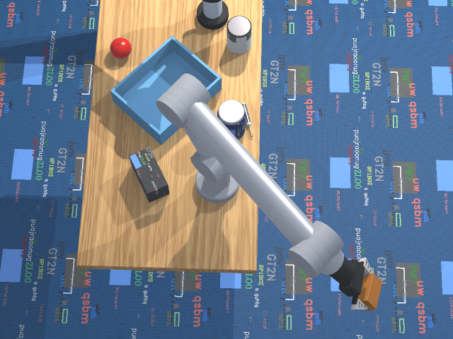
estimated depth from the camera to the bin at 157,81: 3.13 metres
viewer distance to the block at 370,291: 2.72 metres
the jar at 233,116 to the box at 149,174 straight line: 0.29 metres
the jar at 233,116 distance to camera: 2.95 metres
